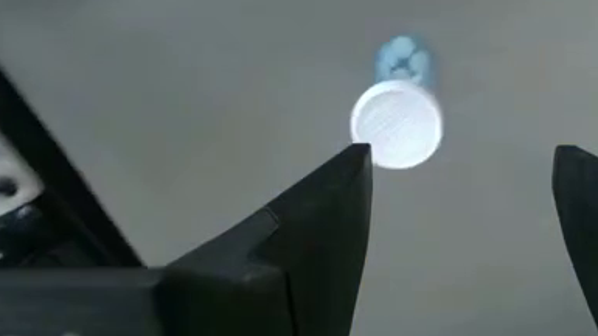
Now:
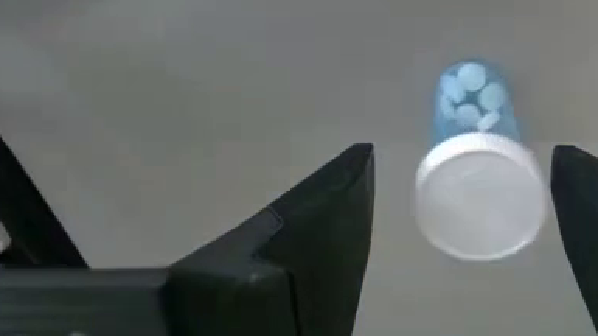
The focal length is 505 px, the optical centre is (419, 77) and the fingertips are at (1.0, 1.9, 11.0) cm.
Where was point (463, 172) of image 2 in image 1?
[385, 104]
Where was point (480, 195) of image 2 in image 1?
[396, 121]
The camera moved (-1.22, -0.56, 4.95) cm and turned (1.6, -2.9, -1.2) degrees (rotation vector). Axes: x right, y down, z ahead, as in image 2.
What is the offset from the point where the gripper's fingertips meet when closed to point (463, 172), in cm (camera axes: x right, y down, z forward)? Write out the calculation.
In image 1: (385, 104)
Lens distortion: small
Corrected for the turn = (385, 104) rotated by (-1.6, 2.9, 1.2) degrees = (410, 118)
Shift in y = 118 − 172 = -54 px
Pixels from centre = 118 − 77 = 41 px
Depth = (focal length × move down − pixels from centre × move ahead) ÷ shift = (505 × (-0.56) − 41 × 4.95) ÷ (-54) = (-282.8 − 202.95) ÷ (-54) = -485.75 ÷ (-54) = 9.0 cm
Right of the camera = (x − centre x) × depth ÷ focal length = (463 − 419) × 9.0 ÷ 505 = 0.8 cm
Down from the camera = (y − centre y) × depth ÷ focal length = (172 − 77) × 9.0 ÷ 505 = 1.7 cm
Offset = (right, down, depth) − fingertips = (0.8, 1.7, 9.0) − (1.0, 1.9, 11.0) = (-0.2, -0.2, -2.0) cm
If I closed now, would that point be between the fingertips? yes
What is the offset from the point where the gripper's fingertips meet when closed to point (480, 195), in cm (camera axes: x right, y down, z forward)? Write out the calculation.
In image 1: (396, 121)
Lens distortion: small
Corrected for the turn = (396, 121) rotated by (-1.6, 2.9, 1.2) degrees = (420, 135)
Shift in x = 420 − 480 = -60 px
Pixels from centre = 420 − 419 = 1 px
Depth = (focal length × move right − pixels from centre × move ahead) ÷ shift = (505 × (-1.22) − 1 × 4.95) ÷ (-60) = (-616.1 − 4.95) ÷ (-60) = -621.05 ÷ (-60) = 10.4 cm
Right of the camera = (x − centre x) × depth ÷ focal length = (480 − 419) × 10.4 ÷ 505 = 1.3 cm
Down from the camera = (y − centre y) × depth ÷ focal length = (195 − 77) × 10.4 ÷ 505 = 2.4 cm
Offset = (right, down, depth) − fingertips = (1.3, 2.4, 10.4) − (1.0, 1.9, 11.0) = (0.3, 0.5, -0.6) cm
If I closed now, would that point be between the fingertips? yes
